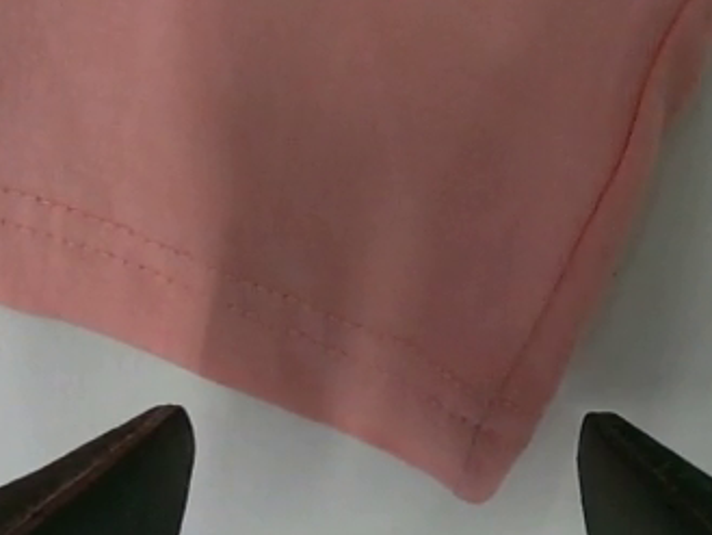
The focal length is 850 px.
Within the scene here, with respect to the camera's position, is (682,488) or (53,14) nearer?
(682,488)

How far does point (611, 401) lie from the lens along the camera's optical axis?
0.15m

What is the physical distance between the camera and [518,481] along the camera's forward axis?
167 mm

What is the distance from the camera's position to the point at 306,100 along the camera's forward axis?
0.13 meters

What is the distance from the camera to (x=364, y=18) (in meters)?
0.13

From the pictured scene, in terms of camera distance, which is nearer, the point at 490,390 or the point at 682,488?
the point at 682,488

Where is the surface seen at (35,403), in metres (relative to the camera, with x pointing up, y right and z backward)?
(-0.029, -0.068, -0.183)

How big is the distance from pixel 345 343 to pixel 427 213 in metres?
0.03

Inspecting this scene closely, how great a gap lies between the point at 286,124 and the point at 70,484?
0.06 meters

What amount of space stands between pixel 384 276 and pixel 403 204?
0.047ft

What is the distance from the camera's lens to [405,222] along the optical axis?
0.14 metres

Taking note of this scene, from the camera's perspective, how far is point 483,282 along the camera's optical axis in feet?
0.47

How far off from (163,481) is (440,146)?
6.8 centimetres

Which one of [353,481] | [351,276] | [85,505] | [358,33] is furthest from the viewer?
[353,481]

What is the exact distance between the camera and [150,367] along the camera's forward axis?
0.17m

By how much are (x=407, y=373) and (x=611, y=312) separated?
3.9 cm

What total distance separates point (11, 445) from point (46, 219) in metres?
0.06

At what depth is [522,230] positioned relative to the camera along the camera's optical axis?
13.7 centimetres

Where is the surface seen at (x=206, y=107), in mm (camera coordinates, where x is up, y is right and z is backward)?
(25, -23, -138)

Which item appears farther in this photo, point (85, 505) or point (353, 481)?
point (353, 481)

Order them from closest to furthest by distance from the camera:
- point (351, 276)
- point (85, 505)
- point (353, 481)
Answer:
1. point (85, 505)
2. point (351, 276)
3. point (353, 481)

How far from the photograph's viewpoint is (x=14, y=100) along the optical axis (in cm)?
14.5

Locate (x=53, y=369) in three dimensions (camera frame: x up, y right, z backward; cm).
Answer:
(-2.1, -6.2, -17.7)
